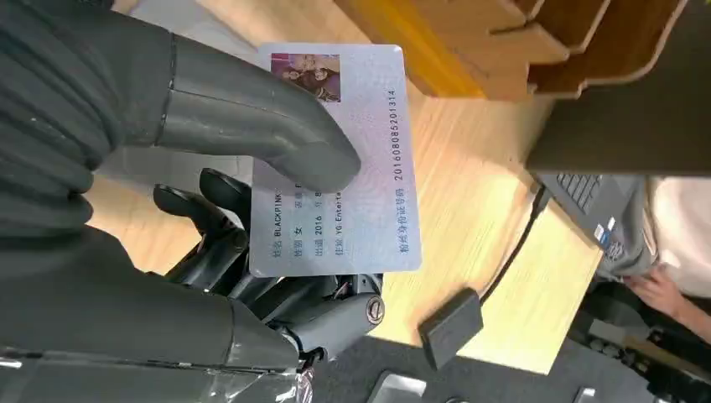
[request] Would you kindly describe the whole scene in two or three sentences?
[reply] A dark robotic hand holds a pale printed card with a small picture on it above a light wooden desk. Around it are a wooden organiser, a black box-shaped item with a cable, and part of a computer with a keyboard. A person's hand can be seen at the right, and a dark grey floor lies below the desk.
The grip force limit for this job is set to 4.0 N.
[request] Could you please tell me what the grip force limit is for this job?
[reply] The grip force limit is 4.0 N.
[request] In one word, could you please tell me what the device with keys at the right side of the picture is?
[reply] Laptop
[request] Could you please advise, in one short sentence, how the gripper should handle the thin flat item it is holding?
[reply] Hold it gently but firmly near an edge, without bending it or covering the print.
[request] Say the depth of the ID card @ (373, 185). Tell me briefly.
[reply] The ID card @ (373, 185) appears at a camera distance of 13.0 cm.
